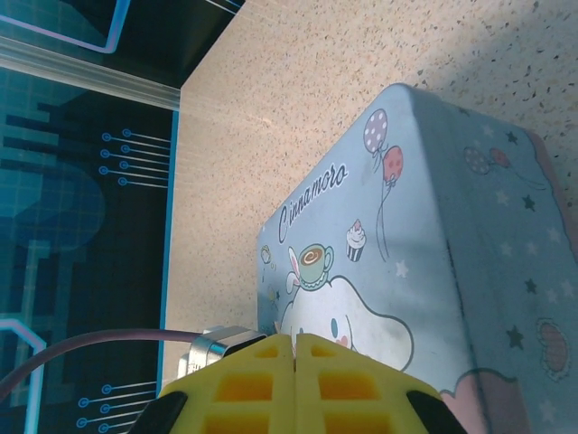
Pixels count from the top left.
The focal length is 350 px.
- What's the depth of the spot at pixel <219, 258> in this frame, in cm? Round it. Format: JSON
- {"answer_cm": 51}
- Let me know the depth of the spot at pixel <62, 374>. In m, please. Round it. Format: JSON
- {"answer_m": 0.67}
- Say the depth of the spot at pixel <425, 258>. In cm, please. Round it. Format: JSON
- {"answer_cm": 11}
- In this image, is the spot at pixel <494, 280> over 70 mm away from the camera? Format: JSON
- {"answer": true}
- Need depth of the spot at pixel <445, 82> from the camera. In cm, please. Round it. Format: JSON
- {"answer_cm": 23}
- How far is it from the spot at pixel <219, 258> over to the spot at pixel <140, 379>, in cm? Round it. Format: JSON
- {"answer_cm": 43}
